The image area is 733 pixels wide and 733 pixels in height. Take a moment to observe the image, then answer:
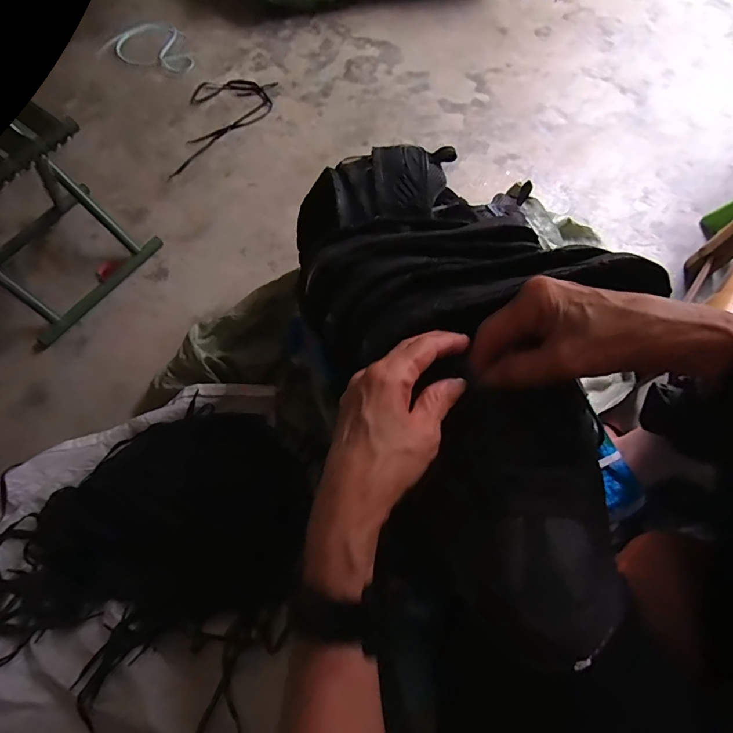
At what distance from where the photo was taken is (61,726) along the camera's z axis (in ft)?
1.939

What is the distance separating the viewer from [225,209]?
0.971 metres

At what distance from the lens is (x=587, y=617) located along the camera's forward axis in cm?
23.2

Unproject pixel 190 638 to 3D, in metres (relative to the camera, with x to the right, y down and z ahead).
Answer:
(-0.241, 0.373, 0.594)

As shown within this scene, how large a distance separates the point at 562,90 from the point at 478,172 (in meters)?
0.365

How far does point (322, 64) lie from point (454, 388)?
3.907 feet

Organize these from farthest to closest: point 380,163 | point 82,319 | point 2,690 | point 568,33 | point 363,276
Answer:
point 568,33 > point 82,319 > point 2,690 > point 380,163 > point 363,276

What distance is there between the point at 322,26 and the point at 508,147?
0.658m

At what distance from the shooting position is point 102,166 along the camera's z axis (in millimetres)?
1001

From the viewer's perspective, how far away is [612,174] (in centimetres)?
98.7

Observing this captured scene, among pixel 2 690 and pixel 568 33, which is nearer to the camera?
pixel 2 690

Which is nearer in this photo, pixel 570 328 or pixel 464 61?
pixel 570 328

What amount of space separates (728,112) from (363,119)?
90.1 centimetres

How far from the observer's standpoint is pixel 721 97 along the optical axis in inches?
42.83

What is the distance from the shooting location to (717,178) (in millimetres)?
982

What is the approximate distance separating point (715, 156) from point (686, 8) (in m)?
0.599

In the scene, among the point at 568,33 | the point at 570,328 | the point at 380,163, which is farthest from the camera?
the point at 568,33

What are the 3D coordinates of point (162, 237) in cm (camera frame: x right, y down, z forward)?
(-45.0, -28.5, 95.8)

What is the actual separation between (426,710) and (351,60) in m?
1.376

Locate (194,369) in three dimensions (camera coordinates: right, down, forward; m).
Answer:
(-0.276, 0.005, 0.696)

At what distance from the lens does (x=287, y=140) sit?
3.471ft

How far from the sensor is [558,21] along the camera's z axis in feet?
4.030

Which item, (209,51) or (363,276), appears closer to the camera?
(363,276)
